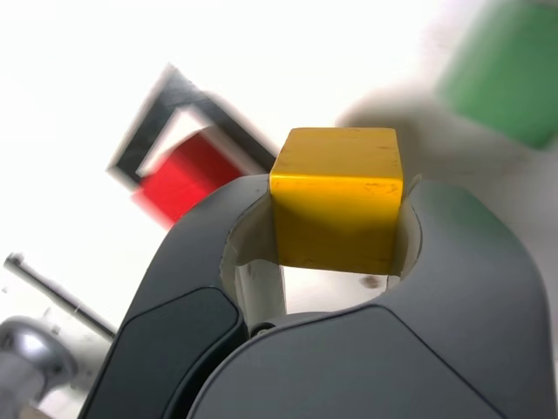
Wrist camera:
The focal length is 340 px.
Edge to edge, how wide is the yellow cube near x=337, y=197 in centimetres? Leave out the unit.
3.8
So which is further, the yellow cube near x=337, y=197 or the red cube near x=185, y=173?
red cube
